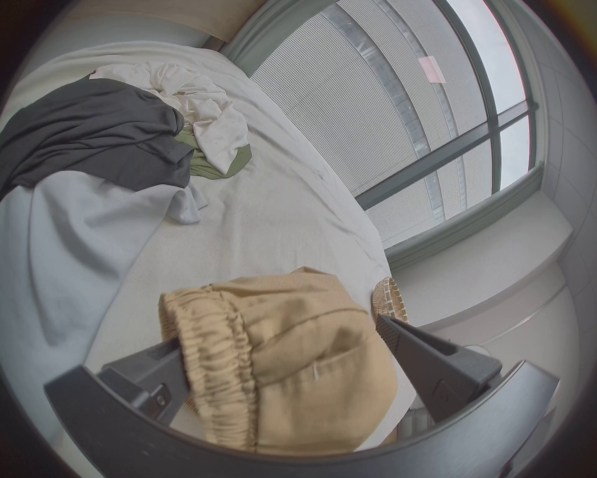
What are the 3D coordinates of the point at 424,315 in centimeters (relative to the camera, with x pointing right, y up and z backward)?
(139.1, -83.5, -136.9)

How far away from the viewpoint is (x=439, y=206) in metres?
1.294

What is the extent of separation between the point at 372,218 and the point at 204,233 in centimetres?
158.8

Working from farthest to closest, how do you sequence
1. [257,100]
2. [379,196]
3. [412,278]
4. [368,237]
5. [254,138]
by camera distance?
1. [412,278]
2. [379,196]
3. [368,237]
4. [257,100]
5. [254,138]

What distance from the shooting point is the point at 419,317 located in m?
1.396

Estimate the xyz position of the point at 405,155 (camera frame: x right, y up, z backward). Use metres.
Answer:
(0.913, 0.706, -1.109)

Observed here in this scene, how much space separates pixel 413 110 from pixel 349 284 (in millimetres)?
1376

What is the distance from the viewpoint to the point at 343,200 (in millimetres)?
859

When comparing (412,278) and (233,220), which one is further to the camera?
(412,278)

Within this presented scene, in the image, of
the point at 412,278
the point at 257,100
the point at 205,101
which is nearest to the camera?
the point at 205,101

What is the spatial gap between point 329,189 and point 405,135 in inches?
38.00

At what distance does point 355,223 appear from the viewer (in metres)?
0.835

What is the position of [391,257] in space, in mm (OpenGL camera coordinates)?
(1074, -207, -1668)

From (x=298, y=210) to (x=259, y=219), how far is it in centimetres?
14.6

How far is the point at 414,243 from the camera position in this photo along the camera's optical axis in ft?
4.941

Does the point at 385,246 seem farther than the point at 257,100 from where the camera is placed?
Yes

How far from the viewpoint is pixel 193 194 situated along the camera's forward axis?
18.5 centimetres

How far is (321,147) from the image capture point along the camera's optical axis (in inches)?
44.63

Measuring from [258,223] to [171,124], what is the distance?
200 mm

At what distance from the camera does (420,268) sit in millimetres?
1627

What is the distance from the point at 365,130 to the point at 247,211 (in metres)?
1.234

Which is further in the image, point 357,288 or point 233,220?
point 357,288

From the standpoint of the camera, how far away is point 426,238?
143.8cm
